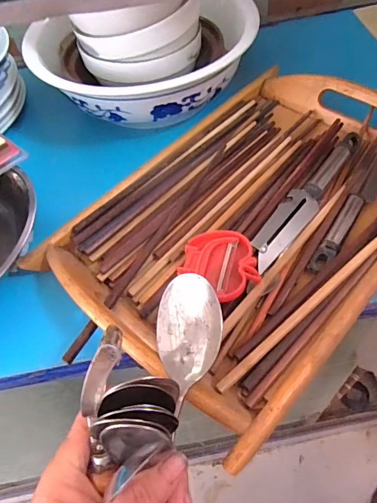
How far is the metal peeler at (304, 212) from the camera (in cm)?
36.5
